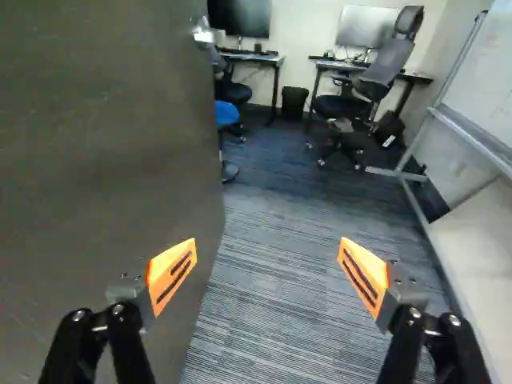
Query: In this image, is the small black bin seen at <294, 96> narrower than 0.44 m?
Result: Yes.
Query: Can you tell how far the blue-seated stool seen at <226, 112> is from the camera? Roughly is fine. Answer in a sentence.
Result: The scene depth at the blue-seated stool seen at <226, 112> is 1.3 m.
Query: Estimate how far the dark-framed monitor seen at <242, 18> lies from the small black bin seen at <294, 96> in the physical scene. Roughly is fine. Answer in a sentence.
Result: Measured in 3D, the distance from the small black bin seen at <294, 96> to the dark-framed monitor seen at <242, 18> is 1.1 m.
